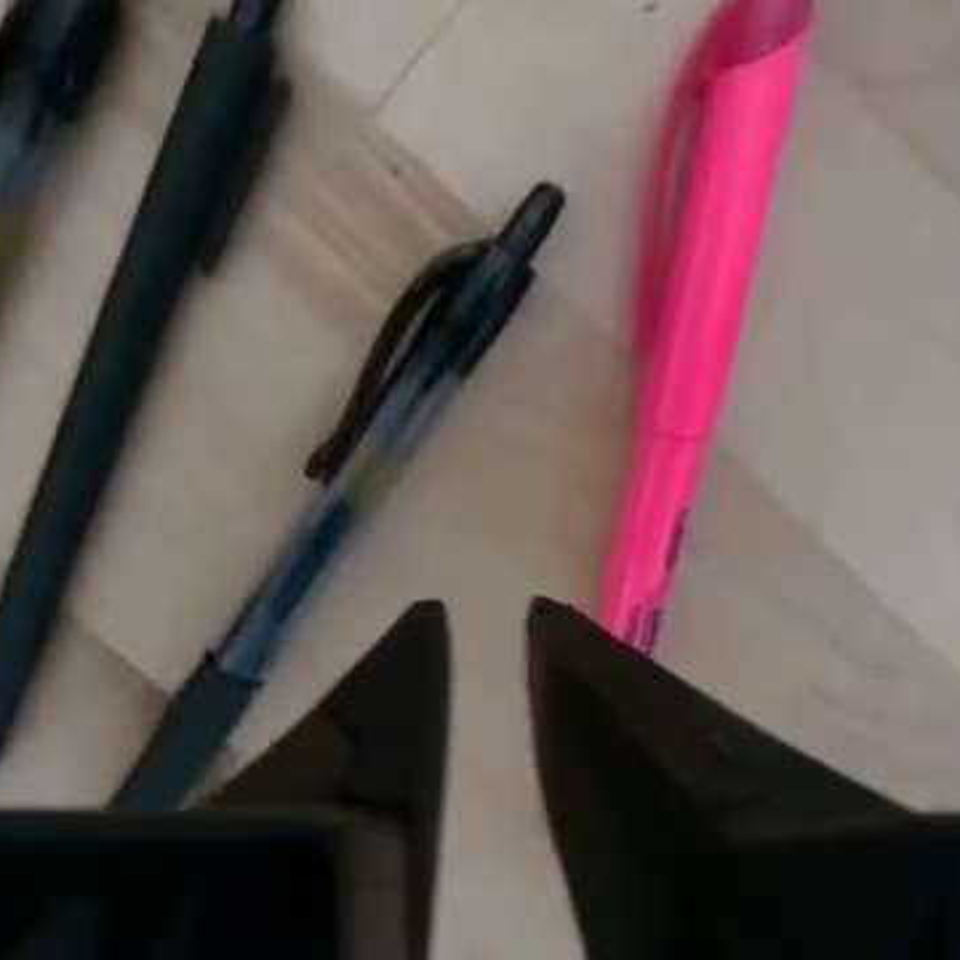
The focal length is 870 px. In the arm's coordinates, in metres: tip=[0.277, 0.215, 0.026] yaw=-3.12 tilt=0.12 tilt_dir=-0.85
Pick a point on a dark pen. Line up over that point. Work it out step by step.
Dark pen: at (233, 97)
Spot straight below the gripper: (480, 542)
Gap right in the image ≈ -0.037 m
Gap up in the image ≈ 0.066 m
Image right, in the arm's axes = (cos(yaw), sin(yaw)) = (cos(-3.12), sin(-3.12)) = (-1.000, -0.022)
Image up, in the arm's axes = (-sin(yaw), cos(yaw)) = (0.022, -1.000)
Move = gap right * image right + gap up * image up = -0.037 * (-1.000, -0.022) + 0.066 * (0.022, -1.000) = (0.038, -0.065) m
New position = tip + move = (0.277, 0.215) + (0.038, -0.065) = (0.315, 0.150) m
Length of the move = sqrt(0.038^2 + (-0.065)^2) = 0.075 m
Already lined up (within 0.02 m)? 0.075 >= 0.02, so no
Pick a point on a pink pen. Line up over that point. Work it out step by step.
Pink pen: at (737, 81)
Spot straight below the gripper: (480, 542)
Gap right in the image ≈ 0.031 m
Gap up in the image ≈ 0.068 m
Image right, in the arm's axes = (cos(yaw), sin(yaw)) = (cos(-3.12), sin(-3.12)) = (-1.000, -0.022)
Image up, in the arm's axes = (-sin(yaw), cos(yaw)) = (0.022, -1.000)
Move = gap right * image right + gap up * image up = 0.031 * (-1.000, -0.022) + 0.068 * (0.022, -1.000) = (-0.030, -0.069) m
New position = tip + move = (0.277, 0.215) + (-0.030, -0.069) = (0.247, 0.146) m
Length of the move = sqrt((-0.030)^2 + (-0.069)^2) = 0.075 m
Already lined up (within 0.02 m)? 0.075 >= 0.02, so no
